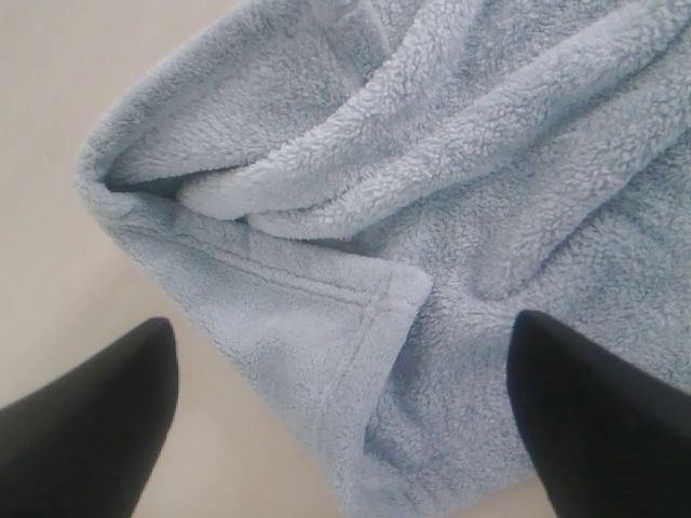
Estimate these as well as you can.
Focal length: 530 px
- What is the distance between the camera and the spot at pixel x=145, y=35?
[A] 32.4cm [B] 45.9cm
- A
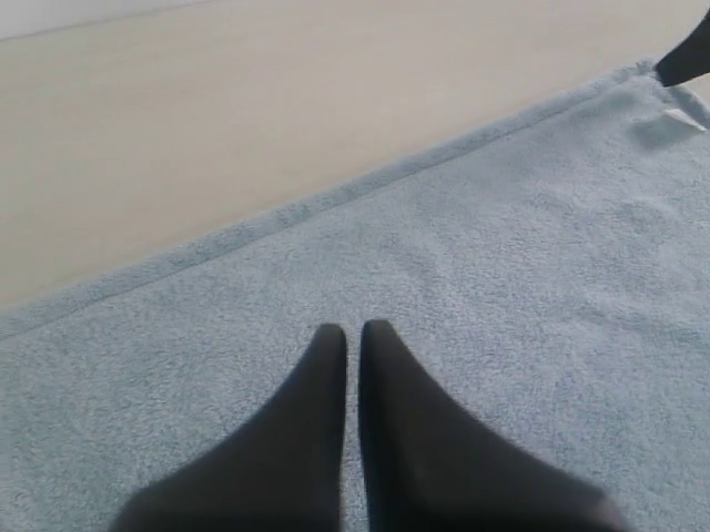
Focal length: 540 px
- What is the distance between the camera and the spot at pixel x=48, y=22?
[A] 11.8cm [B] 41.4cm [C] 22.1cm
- B
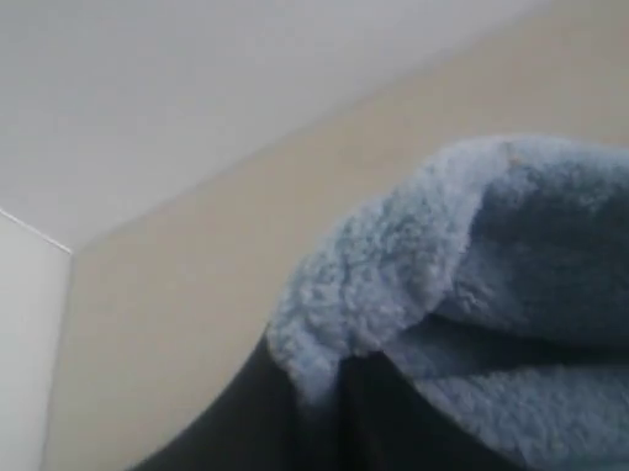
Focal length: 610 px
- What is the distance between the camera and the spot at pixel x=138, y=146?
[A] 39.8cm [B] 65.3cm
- B
